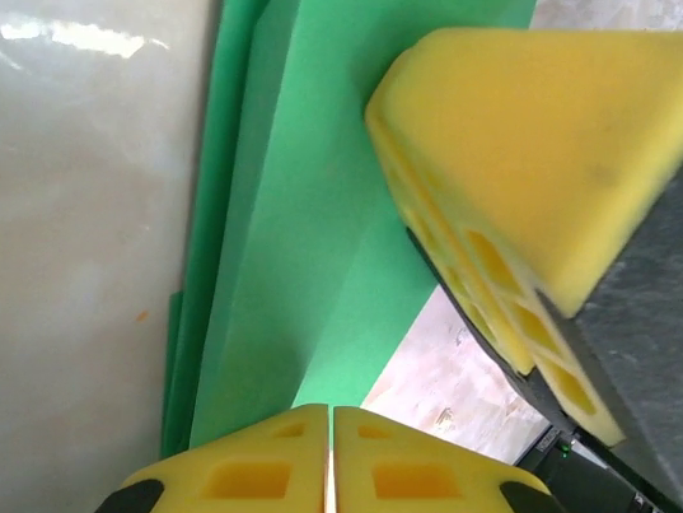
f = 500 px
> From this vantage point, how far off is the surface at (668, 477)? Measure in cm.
Its depth is about 5.4 centimeters.
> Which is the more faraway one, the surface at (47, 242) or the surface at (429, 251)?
The surface at (429, 251), I'd say.
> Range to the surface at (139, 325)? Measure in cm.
About 7.0 centimeters from the camera.
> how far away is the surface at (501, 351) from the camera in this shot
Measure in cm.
The surface at (501, 351) sits about 9.6 centimeters away.
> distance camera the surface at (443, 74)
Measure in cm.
It's 6.2 centimeters away.
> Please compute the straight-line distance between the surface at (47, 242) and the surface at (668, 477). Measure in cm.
Somewhere around 7.3 centimeters.
